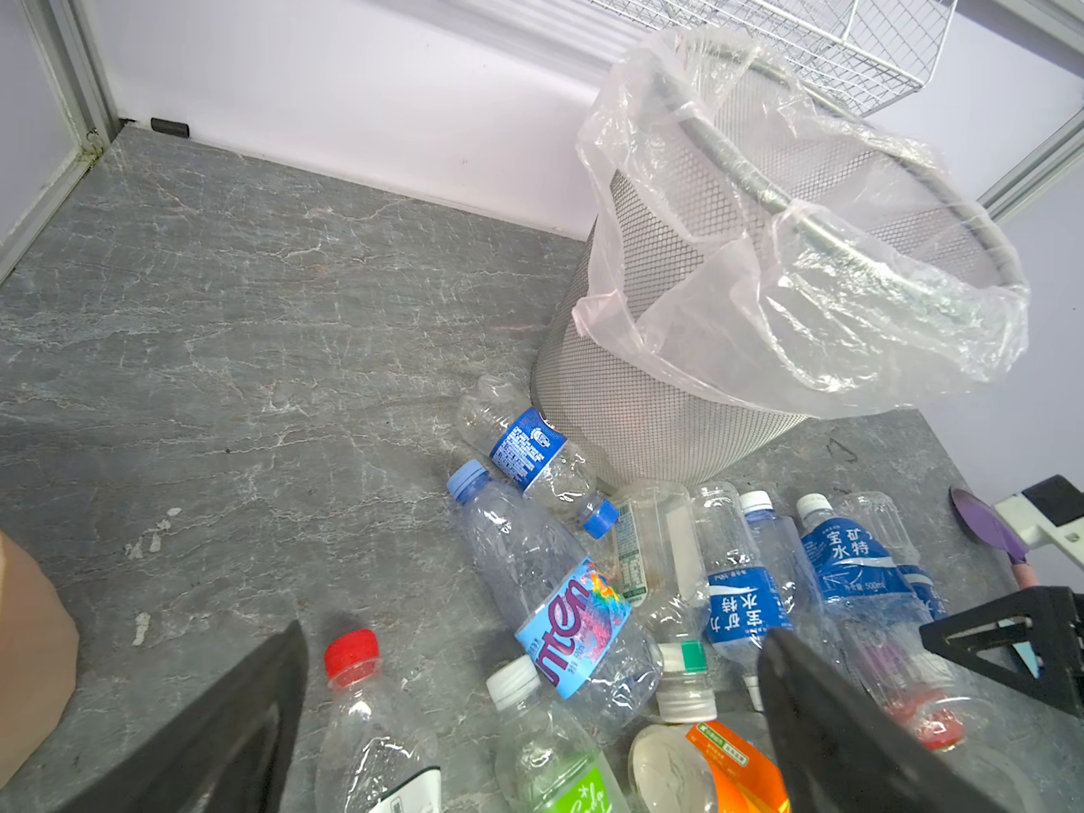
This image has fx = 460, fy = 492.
- Does moving the multicoloured label at 568,633 rightward, as the camera sees it, eat into the gap between it and the orange label at 731,755?
= yes
- If the orange label at 731,755 is nudged a bit to the left in the camera view, does the horizontal gap between it and the multicoloured label at 568,633 shrink?
= yes
